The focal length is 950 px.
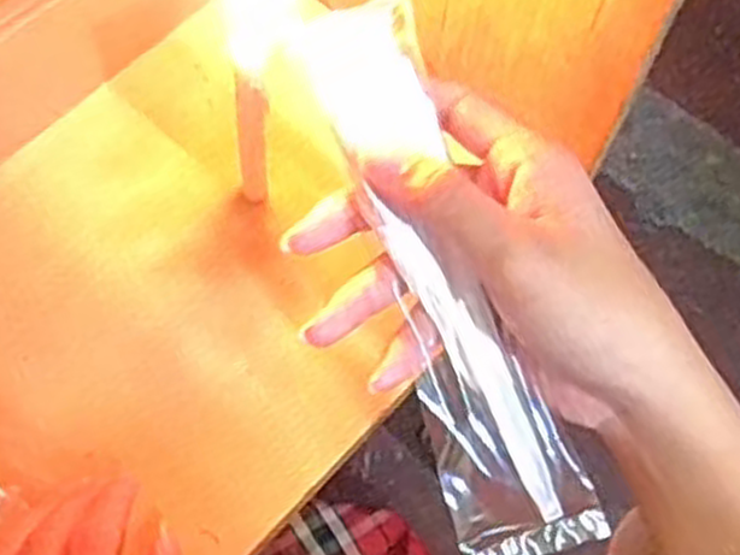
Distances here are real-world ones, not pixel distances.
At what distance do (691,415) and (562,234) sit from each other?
0.069m

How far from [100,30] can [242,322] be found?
162mm

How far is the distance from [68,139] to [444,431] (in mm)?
262

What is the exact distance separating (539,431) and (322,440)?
0.118 meters

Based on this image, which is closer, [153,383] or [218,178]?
[153,383]

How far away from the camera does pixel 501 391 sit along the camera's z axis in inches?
12.52

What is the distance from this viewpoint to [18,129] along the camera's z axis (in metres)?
0.459

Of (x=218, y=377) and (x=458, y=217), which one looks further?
(x=218, y=377)

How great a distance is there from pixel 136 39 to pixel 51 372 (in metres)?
0.177

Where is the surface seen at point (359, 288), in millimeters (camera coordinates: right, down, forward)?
(-3, 4, 314)

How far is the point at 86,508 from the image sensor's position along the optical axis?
0.353 meters

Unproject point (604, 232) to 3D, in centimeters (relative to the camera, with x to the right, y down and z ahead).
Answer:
(7.3, -1.4, 29.6)

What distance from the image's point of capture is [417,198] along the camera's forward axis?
0.968 ft

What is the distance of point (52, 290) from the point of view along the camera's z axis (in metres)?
0.431

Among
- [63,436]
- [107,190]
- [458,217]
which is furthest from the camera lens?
[107,190]

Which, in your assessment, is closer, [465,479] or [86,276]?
[465,479]

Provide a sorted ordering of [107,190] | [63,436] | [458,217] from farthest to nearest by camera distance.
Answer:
[107,190], [63,436], [458,217]

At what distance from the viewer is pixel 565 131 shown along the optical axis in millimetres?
445

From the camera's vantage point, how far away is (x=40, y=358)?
41.6 cm

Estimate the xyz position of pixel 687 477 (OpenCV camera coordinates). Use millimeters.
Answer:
(100, 63, 306)

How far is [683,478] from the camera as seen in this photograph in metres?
0.307

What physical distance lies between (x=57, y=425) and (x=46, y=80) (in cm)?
16.8

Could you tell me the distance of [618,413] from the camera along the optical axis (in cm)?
30.6
